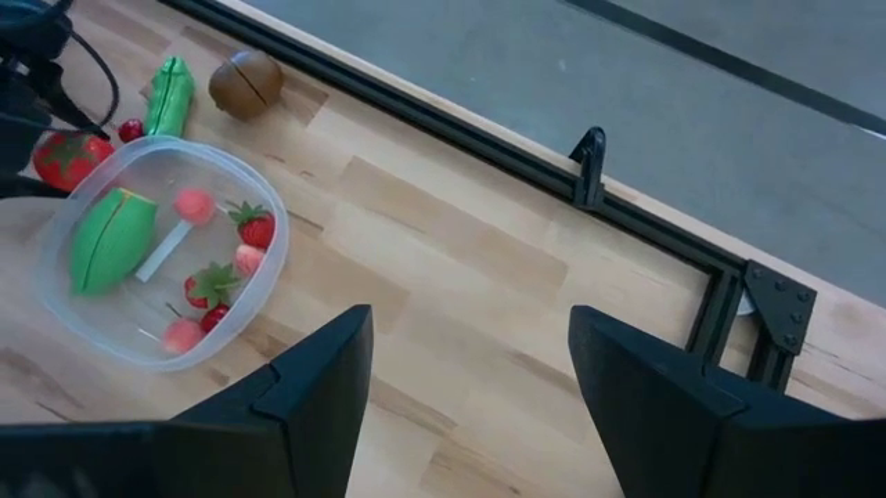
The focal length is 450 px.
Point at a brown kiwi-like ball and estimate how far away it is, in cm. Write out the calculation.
Location: (247, 78)
Edge pixels: (217, 106), (276, 62)
Size in pixels = √((276 - 217)² + (106 - 62)²) = 74 px
True size ≈ 6.5 cm
Distance from the camera = focal length · true size / size in pixels = 450 · 6.5 / 74 = 39.5 cm
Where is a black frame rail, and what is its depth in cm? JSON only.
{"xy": [782, 298], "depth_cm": 36.8}
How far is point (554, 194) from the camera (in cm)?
41.2
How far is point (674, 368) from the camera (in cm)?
7.3
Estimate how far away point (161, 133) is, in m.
0.387
